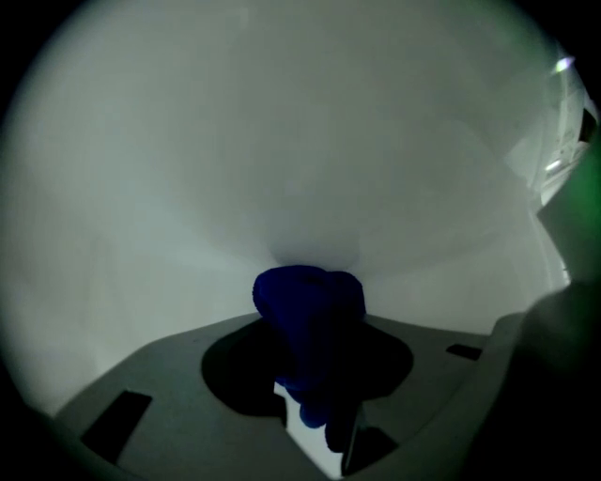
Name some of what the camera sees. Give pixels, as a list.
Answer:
- dark blue cloth [309, 296]

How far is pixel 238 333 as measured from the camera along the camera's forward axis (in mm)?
59
